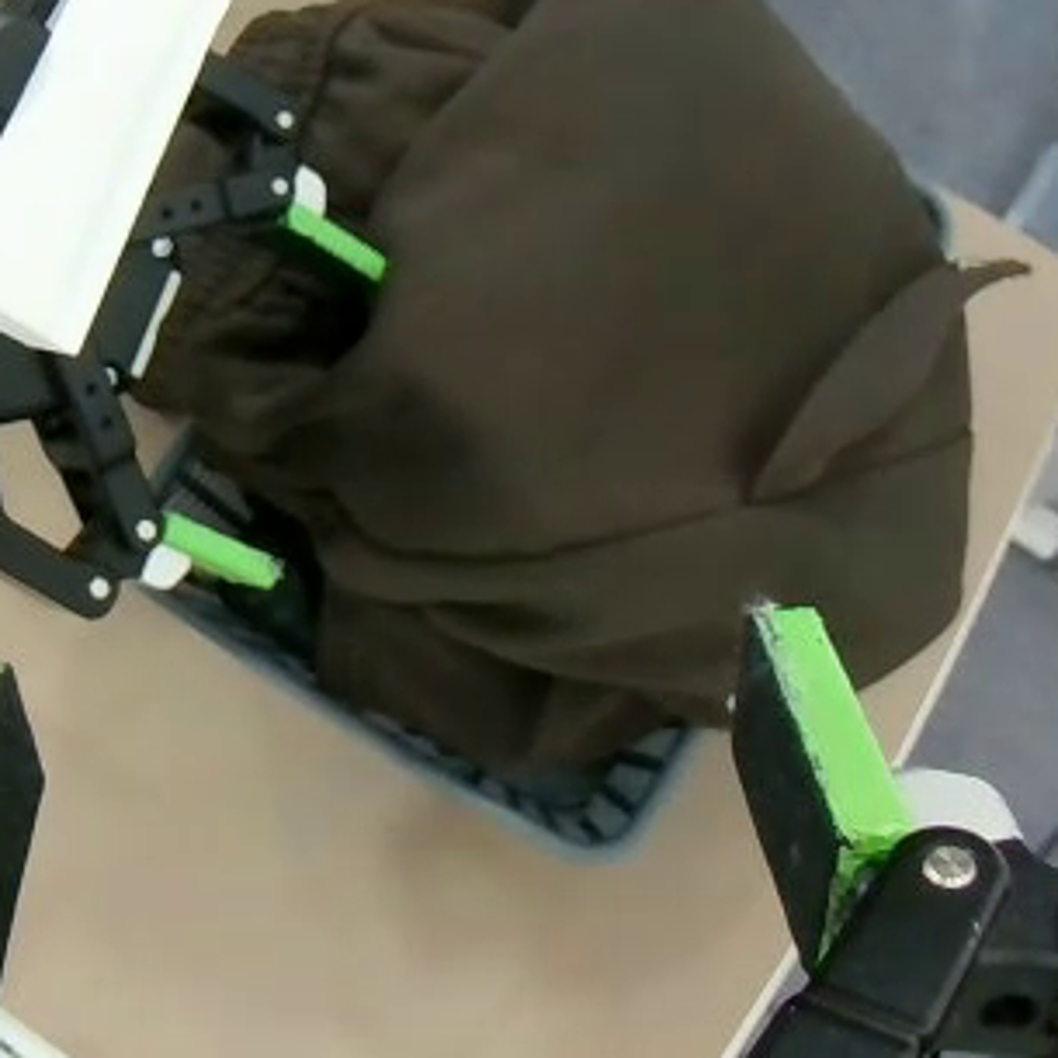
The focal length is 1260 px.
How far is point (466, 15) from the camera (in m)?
0.445
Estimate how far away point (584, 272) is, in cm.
35.9
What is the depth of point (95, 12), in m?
0.201
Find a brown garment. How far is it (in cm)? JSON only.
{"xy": [643, 397], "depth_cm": 36.6}
